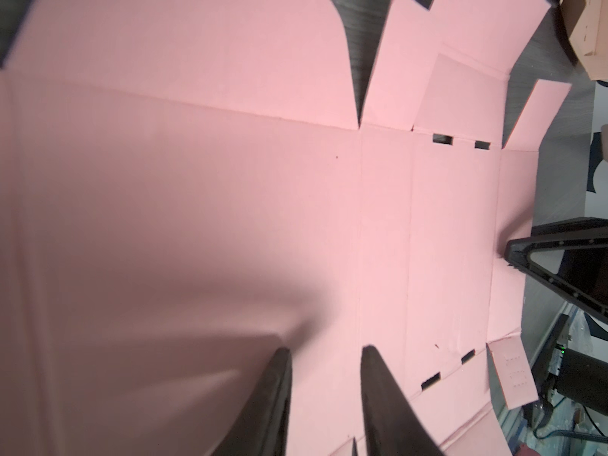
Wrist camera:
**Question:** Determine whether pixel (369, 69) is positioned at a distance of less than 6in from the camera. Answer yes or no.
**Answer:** yes

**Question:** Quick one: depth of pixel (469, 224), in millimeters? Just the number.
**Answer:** 167

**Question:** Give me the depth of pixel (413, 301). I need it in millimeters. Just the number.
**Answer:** 143

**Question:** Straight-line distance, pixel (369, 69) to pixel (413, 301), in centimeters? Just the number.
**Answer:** 11.5

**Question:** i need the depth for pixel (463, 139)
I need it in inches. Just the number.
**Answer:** 6.0

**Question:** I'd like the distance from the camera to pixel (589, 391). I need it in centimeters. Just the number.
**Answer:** 31.0

